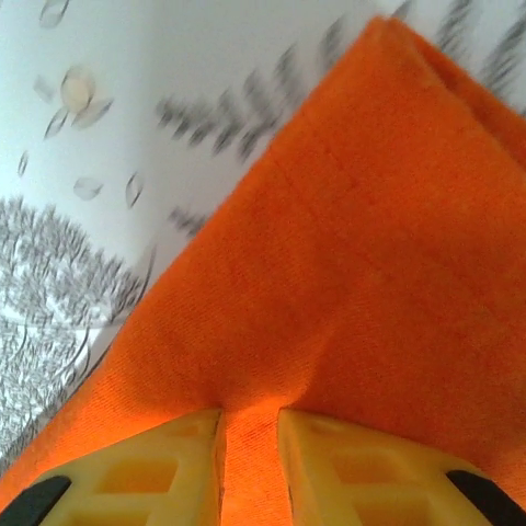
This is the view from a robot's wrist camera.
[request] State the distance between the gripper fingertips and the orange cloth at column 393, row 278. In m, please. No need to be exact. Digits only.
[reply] 0.05
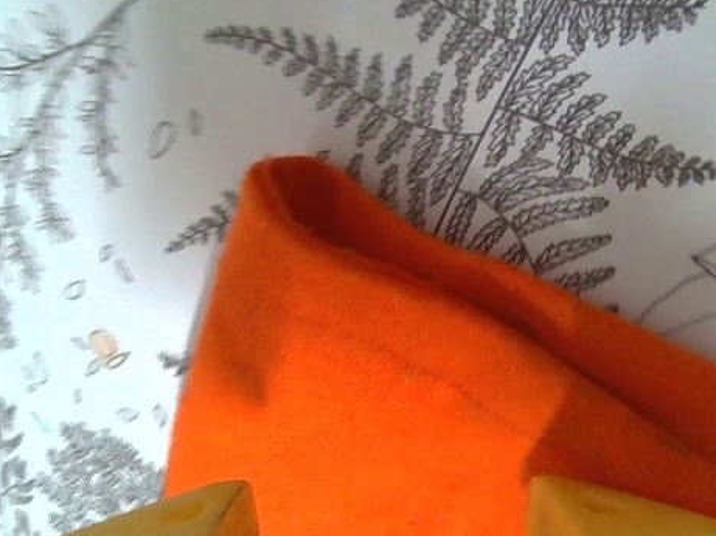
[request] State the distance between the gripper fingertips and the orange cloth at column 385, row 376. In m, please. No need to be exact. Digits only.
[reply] 0.02
